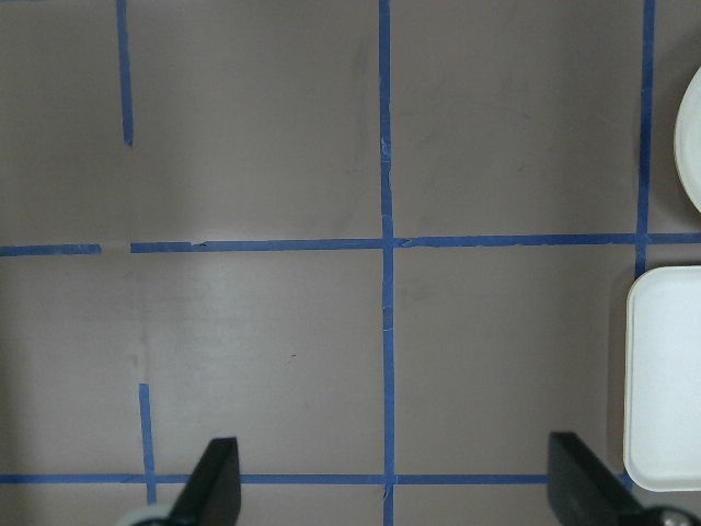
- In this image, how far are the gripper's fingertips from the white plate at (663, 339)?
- 43.2 centimetres
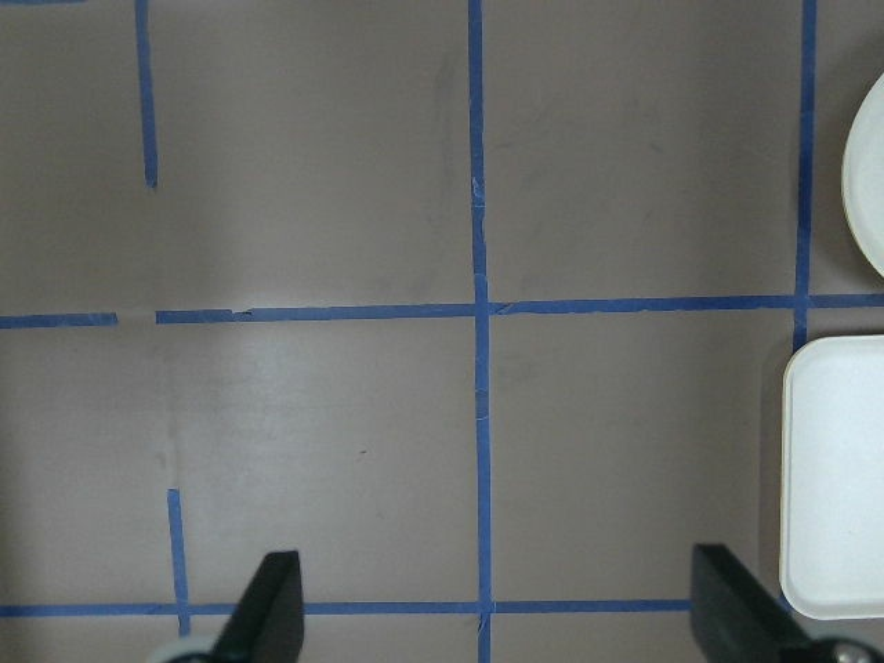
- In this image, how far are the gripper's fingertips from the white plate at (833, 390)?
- 42.7 centimetres
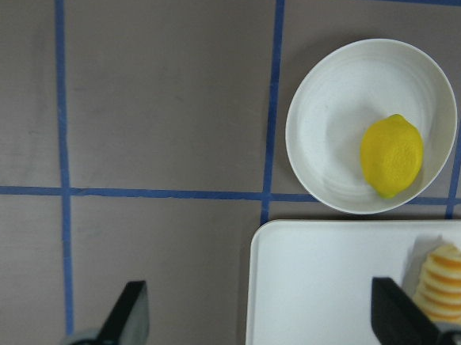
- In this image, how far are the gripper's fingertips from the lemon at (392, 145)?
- 28.5 centimetres
